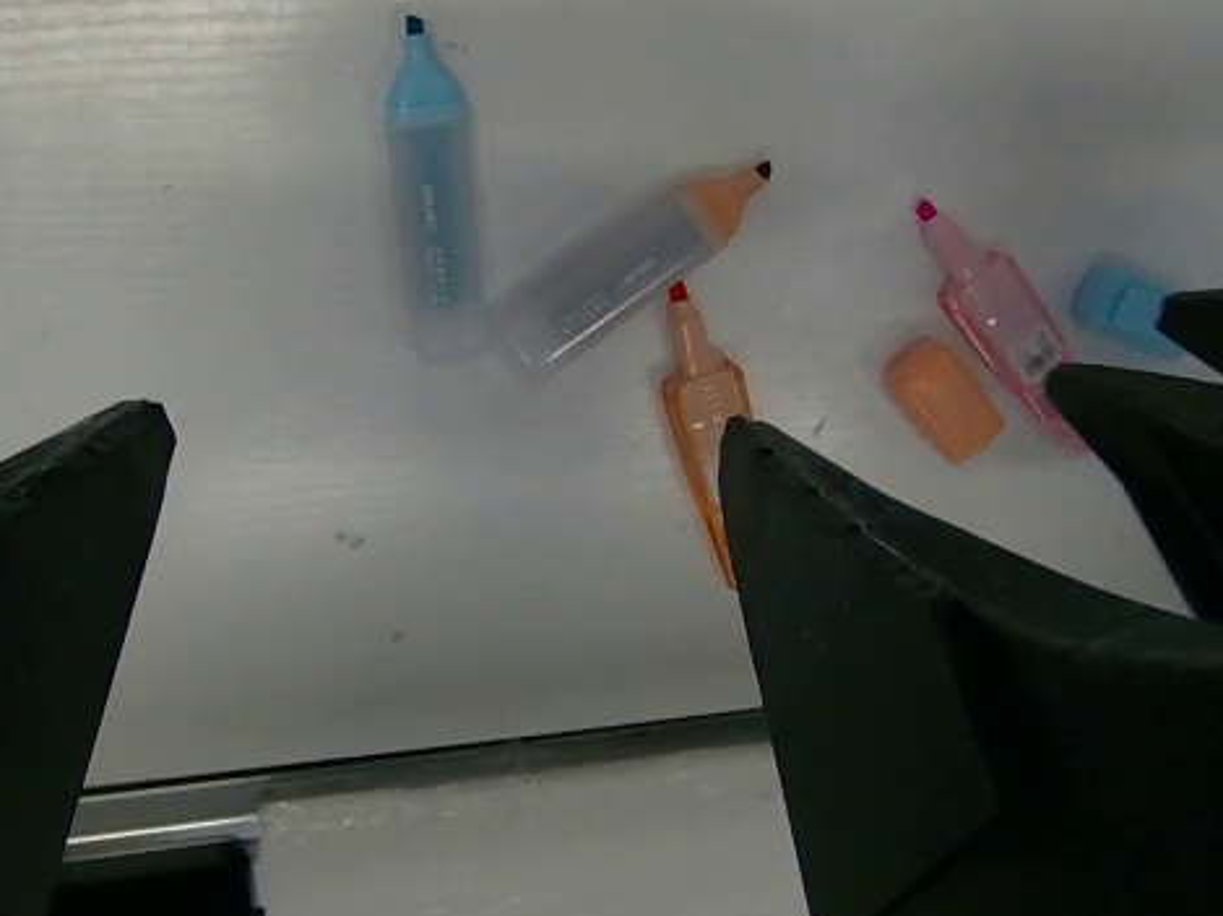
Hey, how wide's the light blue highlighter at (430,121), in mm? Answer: 25mm
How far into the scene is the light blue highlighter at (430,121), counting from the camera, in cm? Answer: 29.8cm
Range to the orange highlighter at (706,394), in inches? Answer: 13.0in
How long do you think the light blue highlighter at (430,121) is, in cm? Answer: 10.4cm
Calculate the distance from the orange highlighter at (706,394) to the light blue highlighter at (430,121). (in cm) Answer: 12.4cm
